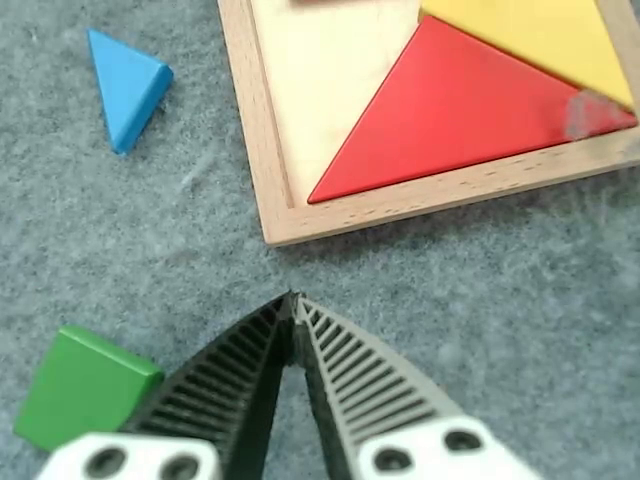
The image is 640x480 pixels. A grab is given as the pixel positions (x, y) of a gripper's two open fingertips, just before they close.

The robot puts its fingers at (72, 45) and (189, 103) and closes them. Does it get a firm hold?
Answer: Yes

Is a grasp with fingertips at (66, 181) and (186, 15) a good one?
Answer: Yes

